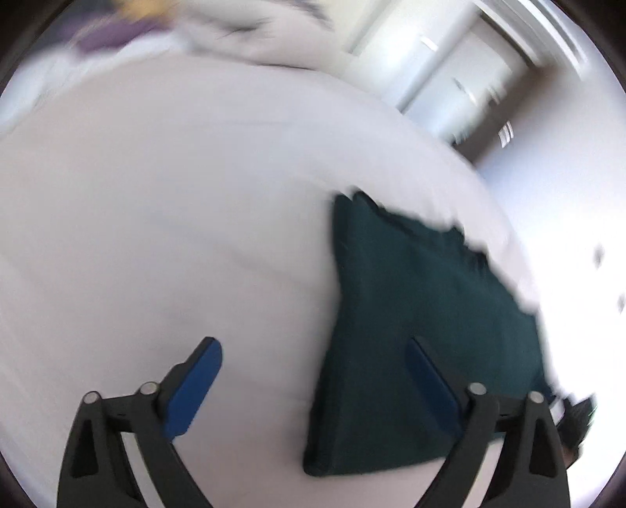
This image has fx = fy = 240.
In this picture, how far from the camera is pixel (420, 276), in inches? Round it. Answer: 8 in.
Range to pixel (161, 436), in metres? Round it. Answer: 0.04 m.
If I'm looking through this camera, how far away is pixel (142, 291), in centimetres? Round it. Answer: 12 cm.
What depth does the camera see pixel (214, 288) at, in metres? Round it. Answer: 0.14 m.
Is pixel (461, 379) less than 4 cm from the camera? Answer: No.
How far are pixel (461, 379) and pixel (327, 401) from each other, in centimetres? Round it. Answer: 8 cm.
